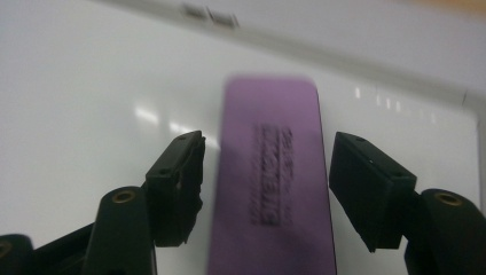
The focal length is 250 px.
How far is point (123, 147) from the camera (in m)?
0.15
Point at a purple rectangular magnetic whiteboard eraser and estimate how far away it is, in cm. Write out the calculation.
Location: (272, 232)
Opposite edges: (218, 175), (326, 175)
Apparent size = 326 - 218 = 108 px
Real size ≈ 4.0 cm
Depth = focal length × real size / apparent size = 250 × 4.0 / 108 = 9.3 cm
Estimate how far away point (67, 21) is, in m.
0.19
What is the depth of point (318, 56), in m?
0.18
